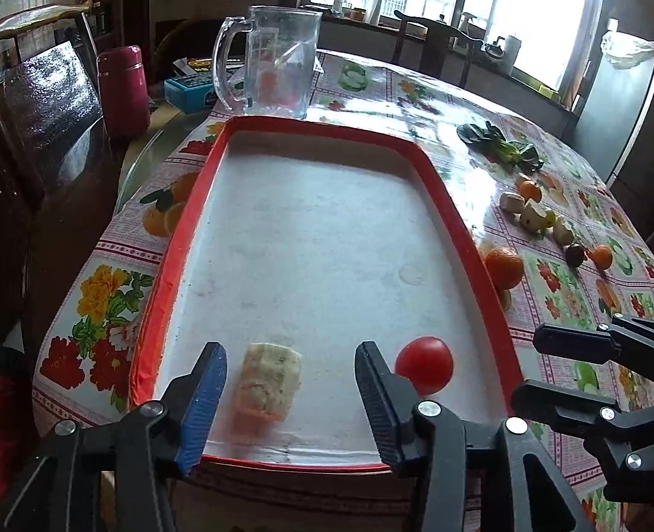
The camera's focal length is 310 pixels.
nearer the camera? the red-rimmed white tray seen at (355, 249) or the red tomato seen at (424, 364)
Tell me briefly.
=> Pretty sure it's the red tomato.
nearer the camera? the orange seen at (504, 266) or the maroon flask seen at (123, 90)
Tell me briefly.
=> Pretty sure it's the orange.
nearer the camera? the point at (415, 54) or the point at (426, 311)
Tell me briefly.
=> Pretty sure it's the point at (426, 311).
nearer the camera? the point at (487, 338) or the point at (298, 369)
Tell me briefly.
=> Pretty sure it's the point at (298, 369).
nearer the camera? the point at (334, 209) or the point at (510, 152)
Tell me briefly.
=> Pretty sure it's the point at (334, 209).
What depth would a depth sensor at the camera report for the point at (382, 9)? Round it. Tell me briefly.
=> The depth is 121 centimeters.
